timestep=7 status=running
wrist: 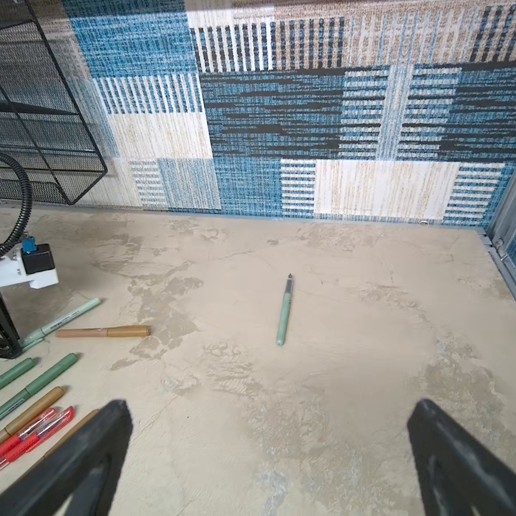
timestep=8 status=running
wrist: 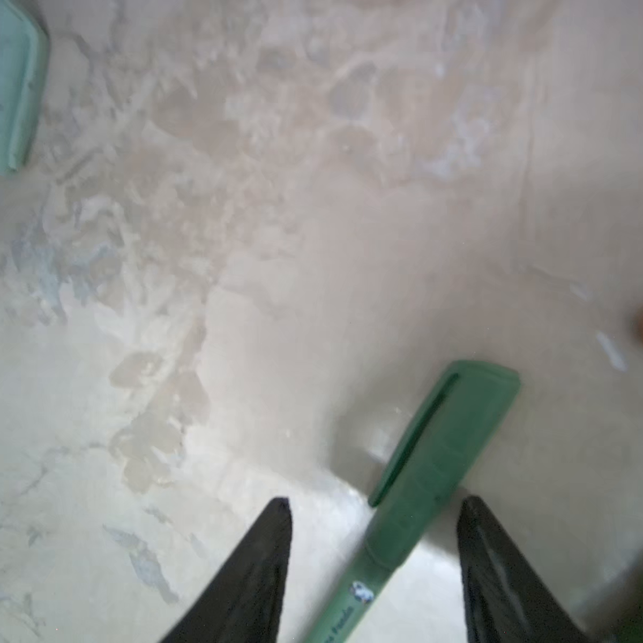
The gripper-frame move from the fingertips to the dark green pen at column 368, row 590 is 0.1 centimetres to the left, 2.5 centimetres down and 0.2 centimetres back.
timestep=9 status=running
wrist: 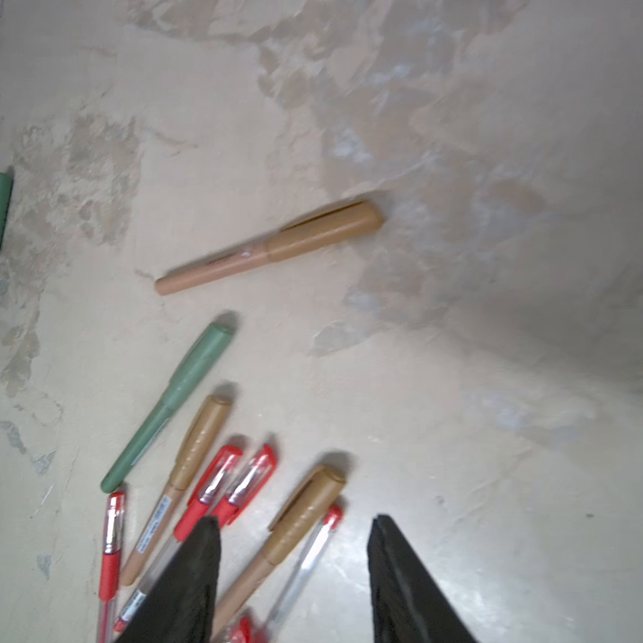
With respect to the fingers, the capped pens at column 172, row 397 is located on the left.
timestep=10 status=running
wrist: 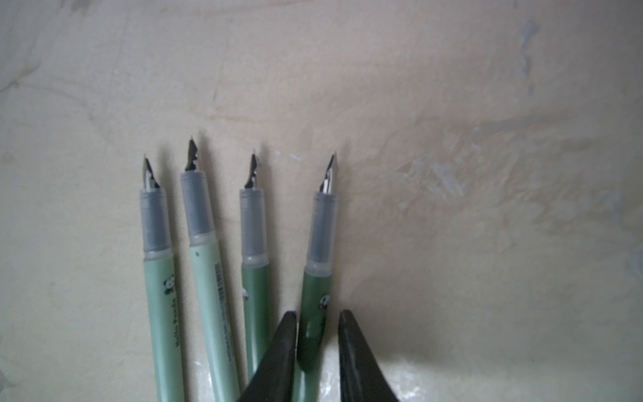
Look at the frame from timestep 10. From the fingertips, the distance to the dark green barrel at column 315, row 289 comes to 1.6 centimetres.
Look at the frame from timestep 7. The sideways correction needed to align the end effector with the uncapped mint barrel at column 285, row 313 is 2.5 centimetres to the right.
